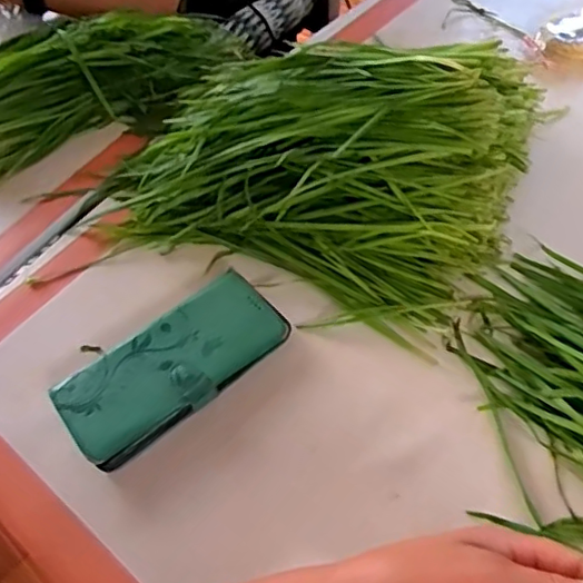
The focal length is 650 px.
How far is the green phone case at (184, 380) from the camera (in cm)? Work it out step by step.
Endpoints: (71, 438), (269, 302)
Physical size: about 17.2 cm
Size in the image = sqrt((269 - 71)^2 + (438 - 302)^2) = 240 px
Depth = focal length * physical size / size in the image = 650 * 17.2 / 240 = 46.6 cm
